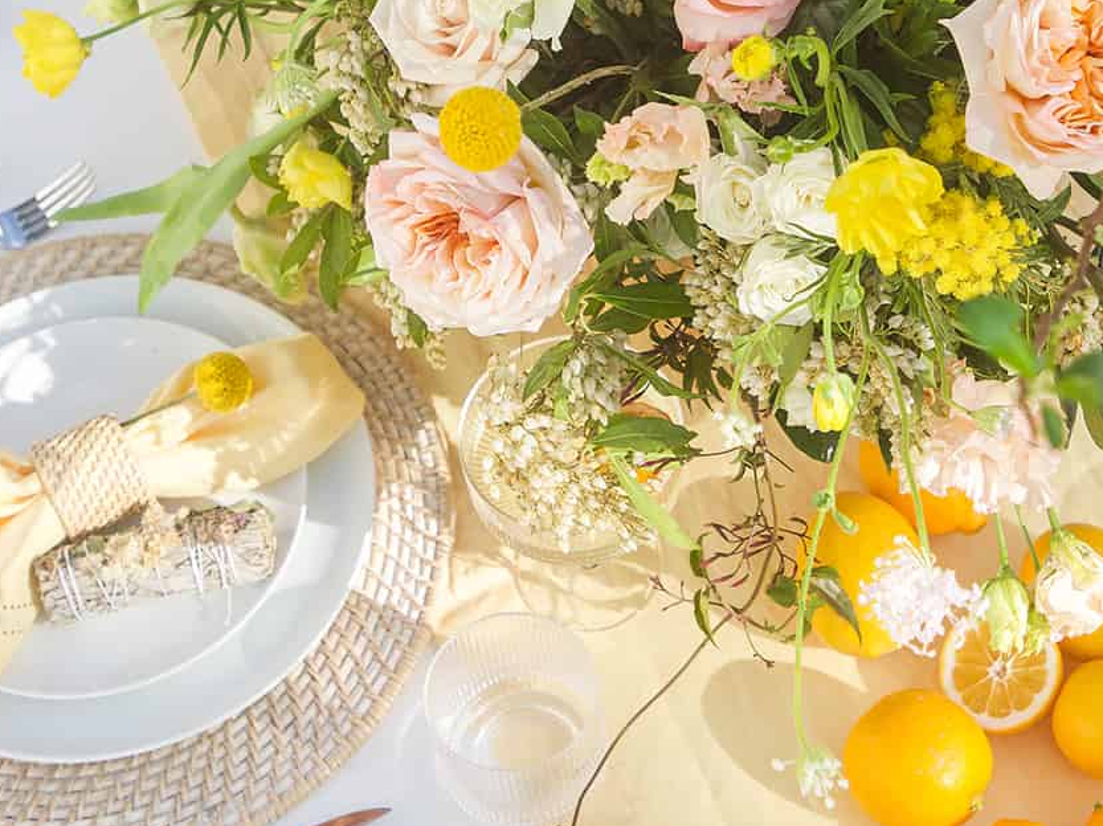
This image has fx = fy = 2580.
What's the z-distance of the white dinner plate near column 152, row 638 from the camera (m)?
1.215 m
